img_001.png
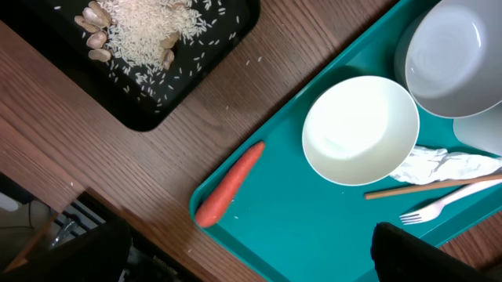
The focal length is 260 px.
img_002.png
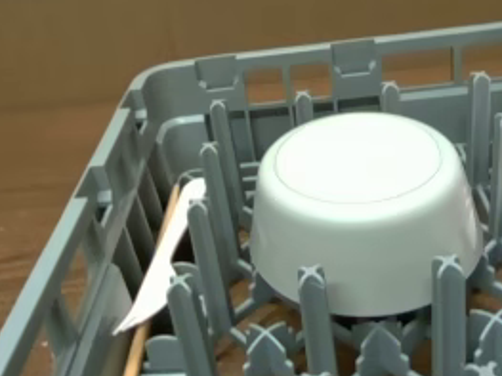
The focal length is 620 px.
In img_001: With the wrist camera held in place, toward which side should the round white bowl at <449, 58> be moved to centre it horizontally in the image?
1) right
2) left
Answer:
2) left
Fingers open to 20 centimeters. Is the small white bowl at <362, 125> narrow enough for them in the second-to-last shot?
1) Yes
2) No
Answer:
1) Yes
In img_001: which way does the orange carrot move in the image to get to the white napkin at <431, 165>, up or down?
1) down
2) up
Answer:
2) up
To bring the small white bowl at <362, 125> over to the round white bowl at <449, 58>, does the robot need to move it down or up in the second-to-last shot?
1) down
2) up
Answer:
2) up
